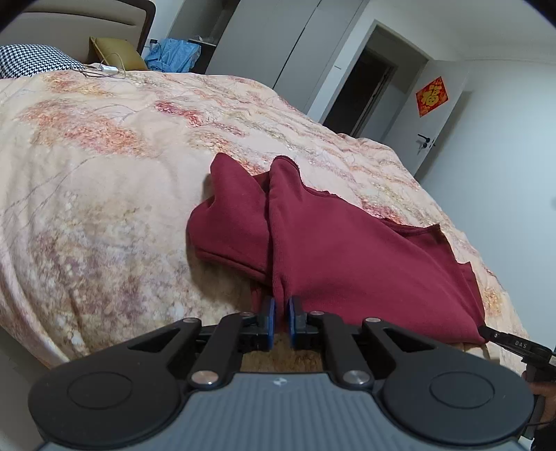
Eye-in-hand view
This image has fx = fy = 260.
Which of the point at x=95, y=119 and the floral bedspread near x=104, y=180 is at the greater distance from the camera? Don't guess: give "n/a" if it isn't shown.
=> The point at x=95, y=119
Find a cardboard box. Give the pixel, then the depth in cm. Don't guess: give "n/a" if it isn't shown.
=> n/a
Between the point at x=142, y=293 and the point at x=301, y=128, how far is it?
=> Roughly 109.5cm
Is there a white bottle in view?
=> Nope
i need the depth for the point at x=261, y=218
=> Roughly 23.9cm
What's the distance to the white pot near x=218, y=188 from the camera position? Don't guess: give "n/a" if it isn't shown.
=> n/a
